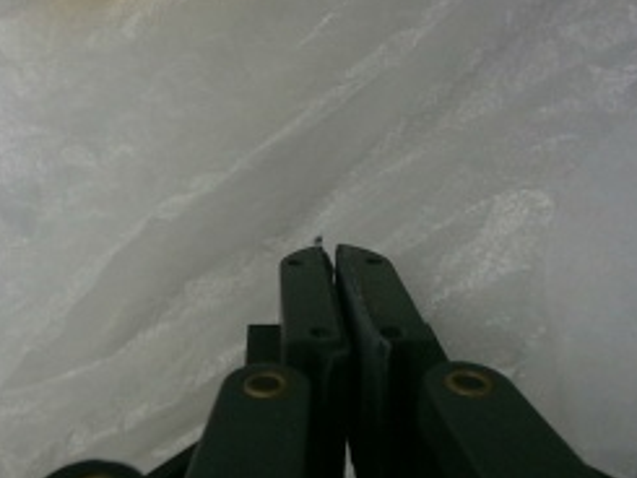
[INFO] distance camera to the spot at (x=503, y=339): 4 inches
[INFO] range to the spot at (x=175, y=320): 5 inches
[INFO] line length the spot at (x=458, y=35) to the spot at (x=503, y=339): 3 inches
[INFO] farther target (the spot at (x=458, y=35), the spot at (x=19, y=58)): The spot at (x=19, y=58)
[INFO] real distance the spot at (x=81, y=253) to the spot at (x=107, y=448): 2 inches
[INFO] farther from lens, the spot at (x=81, y=253) or the spot at (x=107, y=448): The spot at (x=81, y=253)
[INFO] the spot at (x=253, y=297) camera range: 4 inches
